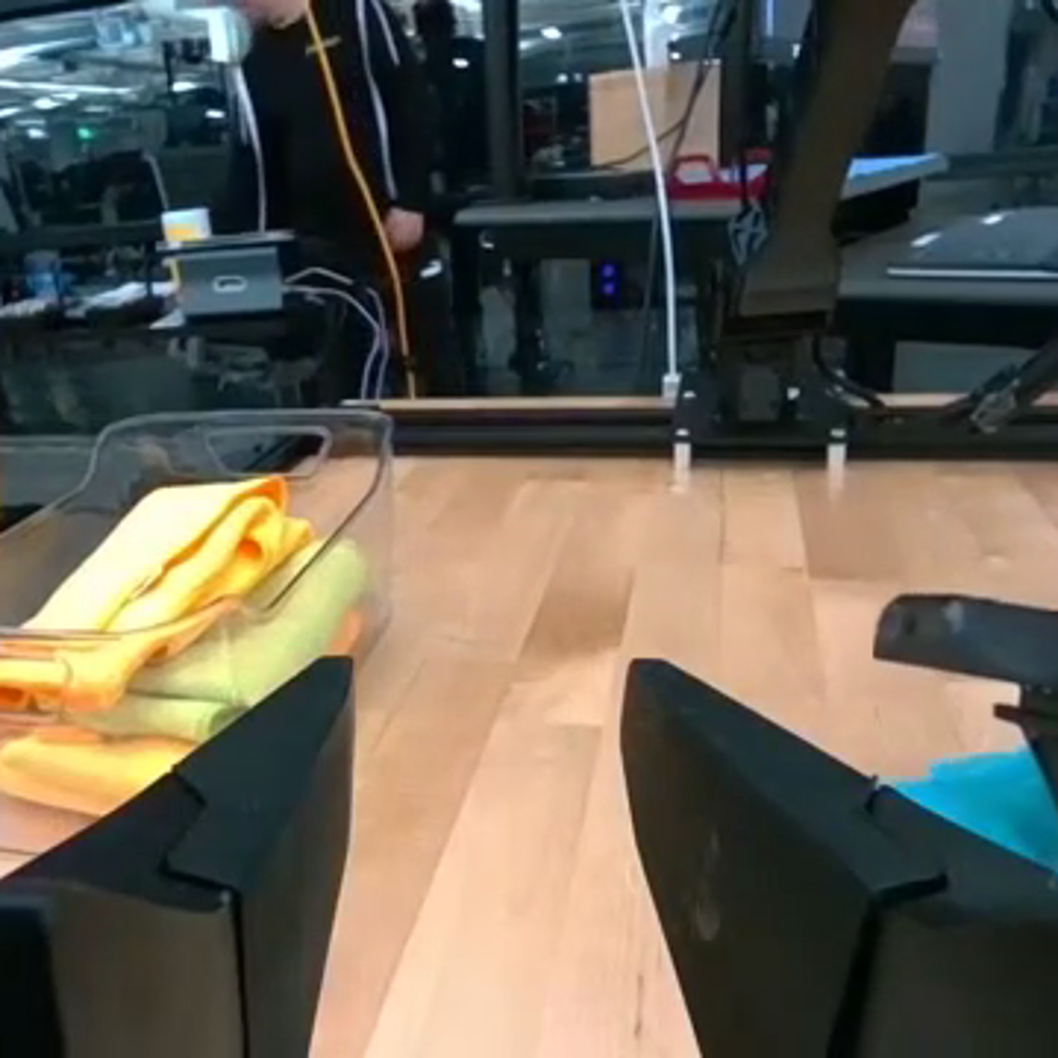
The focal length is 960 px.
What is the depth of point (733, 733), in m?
0.083
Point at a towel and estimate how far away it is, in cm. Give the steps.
Location: (66, 768)
Endpoints: (81, 811), (91, 732)
Span in the image = √((91 - 81)² + (811 - 732)²) = 80 px
Actual span ≈ 3.2 cm
Distance from the camera = focal length × actual span / span in the image = 960 × 3.2 / 80 = 38.4 cm
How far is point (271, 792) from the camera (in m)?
0.071
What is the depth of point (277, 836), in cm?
6.5
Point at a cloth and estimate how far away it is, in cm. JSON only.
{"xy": [985, 792], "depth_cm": 30.5}
